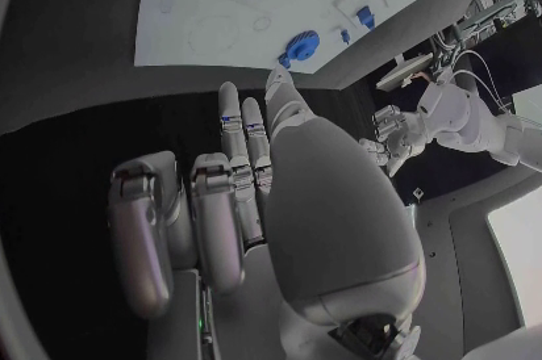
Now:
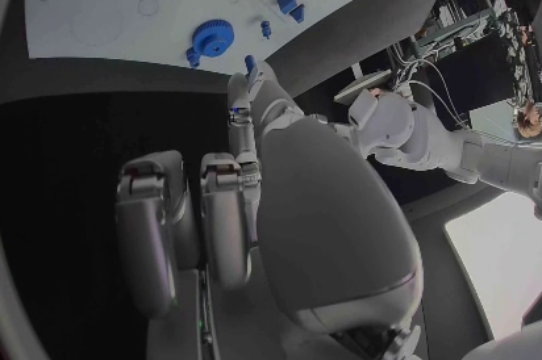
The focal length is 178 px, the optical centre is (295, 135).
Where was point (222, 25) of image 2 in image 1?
[312, 35]
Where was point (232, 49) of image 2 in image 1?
[316, 53]
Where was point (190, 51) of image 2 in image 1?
[282, 56]
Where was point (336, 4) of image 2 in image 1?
[396, 10]
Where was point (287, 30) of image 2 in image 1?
[358, 35]
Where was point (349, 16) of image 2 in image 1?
[403, 16]
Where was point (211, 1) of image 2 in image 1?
[308, 18]
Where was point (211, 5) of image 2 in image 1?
[307, 21]
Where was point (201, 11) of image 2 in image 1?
[299, 25]
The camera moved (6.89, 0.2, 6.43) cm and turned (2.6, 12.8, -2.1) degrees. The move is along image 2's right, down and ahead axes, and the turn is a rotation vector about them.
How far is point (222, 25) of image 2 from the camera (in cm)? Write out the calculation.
Match in image 1: (312, 35)
Lens distortion: too large to triangulate
Depth ~ 20.6 cm
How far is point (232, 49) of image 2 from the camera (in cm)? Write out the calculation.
Match in image 1: (316, 53)
Lens distortion: too large to triangulate
Depth ~ 27.6 cm
